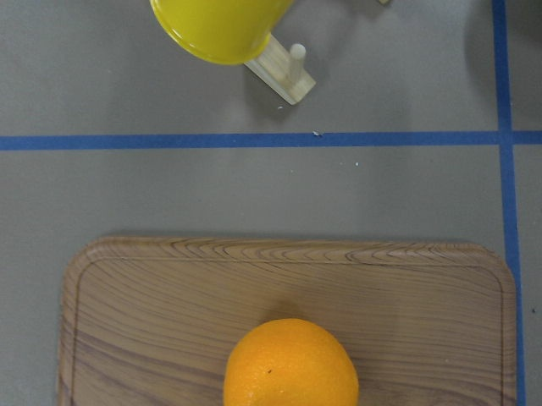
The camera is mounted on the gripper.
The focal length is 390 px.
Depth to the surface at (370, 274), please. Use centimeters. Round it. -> About 26 cm.
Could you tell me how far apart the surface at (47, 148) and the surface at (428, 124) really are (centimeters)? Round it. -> About 27 cm.
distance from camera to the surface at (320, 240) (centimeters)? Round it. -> About 27 cm.
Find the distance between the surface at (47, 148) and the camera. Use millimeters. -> About 275 mm.
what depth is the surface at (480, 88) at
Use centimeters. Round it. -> About 28 cm.
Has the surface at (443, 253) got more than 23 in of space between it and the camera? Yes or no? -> No.
